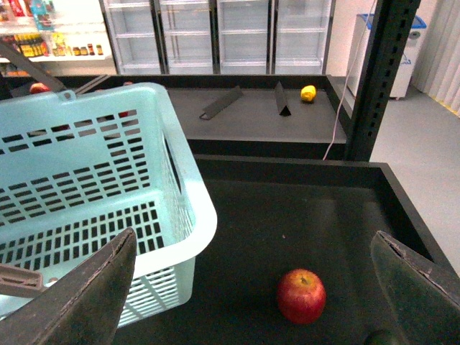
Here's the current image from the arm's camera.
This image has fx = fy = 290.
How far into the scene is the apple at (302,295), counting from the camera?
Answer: 453 mm
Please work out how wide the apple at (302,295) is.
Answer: 80 mm
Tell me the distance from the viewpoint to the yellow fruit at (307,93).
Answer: 1281 mm
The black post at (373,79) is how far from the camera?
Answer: 666 mm
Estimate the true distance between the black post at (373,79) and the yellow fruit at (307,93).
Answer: 631 mm
